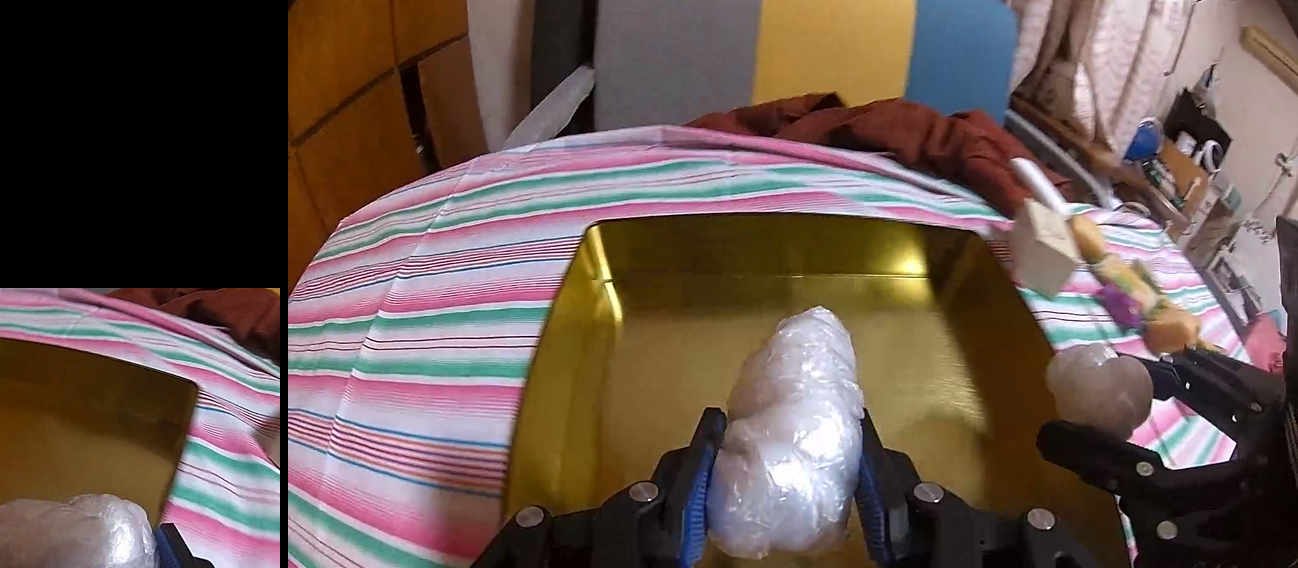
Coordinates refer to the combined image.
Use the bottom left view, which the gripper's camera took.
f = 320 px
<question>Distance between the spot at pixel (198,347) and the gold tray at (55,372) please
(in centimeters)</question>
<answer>Approx. 18.7cm</answer>
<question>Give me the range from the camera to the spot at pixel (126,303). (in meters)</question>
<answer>Approx. 0.424m</answer>
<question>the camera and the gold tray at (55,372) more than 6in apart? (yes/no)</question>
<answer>Yes</answer>
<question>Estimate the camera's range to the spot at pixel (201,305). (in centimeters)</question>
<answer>Approx. 43.1cm</answer>
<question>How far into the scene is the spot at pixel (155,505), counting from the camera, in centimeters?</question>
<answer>Approx. 22.2cm</answer>
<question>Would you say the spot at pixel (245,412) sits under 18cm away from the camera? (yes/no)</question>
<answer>No</answer>
